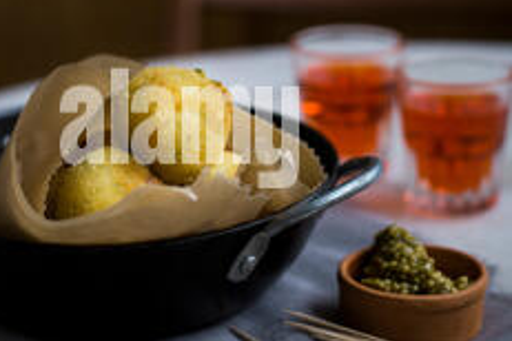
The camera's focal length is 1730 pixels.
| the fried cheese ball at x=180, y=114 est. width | 4.7 cm |
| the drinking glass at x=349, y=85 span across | 5.7 cm |
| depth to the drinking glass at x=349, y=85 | 100.4 cm |
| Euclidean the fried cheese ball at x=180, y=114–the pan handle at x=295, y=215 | 6.9 cm |
